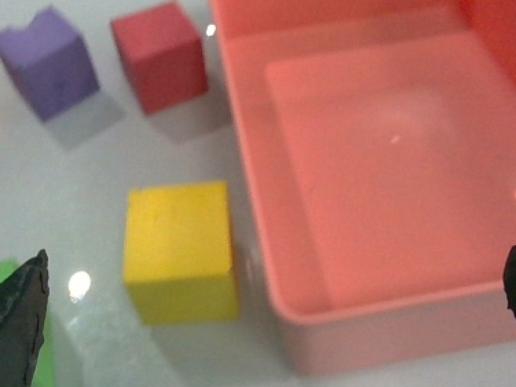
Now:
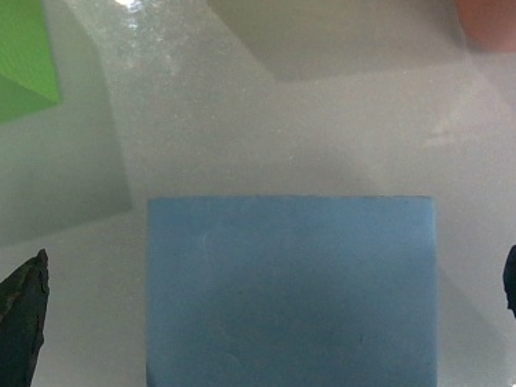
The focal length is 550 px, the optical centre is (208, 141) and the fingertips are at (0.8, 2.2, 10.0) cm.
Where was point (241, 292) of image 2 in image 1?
out of view
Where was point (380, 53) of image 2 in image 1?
[244, 373]
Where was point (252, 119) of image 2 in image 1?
out of view
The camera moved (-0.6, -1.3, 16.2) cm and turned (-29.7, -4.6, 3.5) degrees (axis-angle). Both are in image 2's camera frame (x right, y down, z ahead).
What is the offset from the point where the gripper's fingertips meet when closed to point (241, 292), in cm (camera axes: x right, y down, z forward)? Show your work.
In image 1: out of view, so can't triangulate
Depth ≈ 10.7 cm
Right of the camera = (x - centre x) * depth / focal length = (241 - 208) * 10.7 / 550 = 0.6 cm
Down from the camera = (y - centre y) * depth / focal length = (292 - 141) * 10.7 / 550 = 2.9 cm
From the fingertips = (right, down, depth) - fingertips = (0.6, 2.9, 10.7) - (0.8, 2.2, 10.0) = (-0.2, 0.7, 0.7) cm
Between the fingers? yes
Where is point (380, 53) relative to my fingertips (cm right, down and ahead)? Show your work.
In image 1: (244, 373)
Lens distortion: small
Corrected for the turn = (244, 373) rotated by (29.7, 4.6, -3.5) degrees = (290, 72)
Parallax in x = 290 - 380 = -90 px
Pixels from centre = 290 - 208 = 82 px
Depth = (focal length * move right - pixels from centre * move ahead) / parallax = (550 * (-0.6) - 82 * 16.2) / (-90) = (-330 - 1328.4) / (-90) = -1658.4 / (-90) = 18.4 cm
Right of the camera = (x - centre x) * depth / focal length = (380 - 208) * 18.4 / 550 = 5.8 cm
Down from the camera = (y - centre y) * depth / focal length = (53 - 141) * 18.4 / 550 = -2.9 cm
From the fingertips = (right, down, depth) - fingertips = (5.8, -2.9, 18.4) - (0.8, 2.2, 10.0) = (5.0, -5.1, 8.4) cm
Between the fingers? no
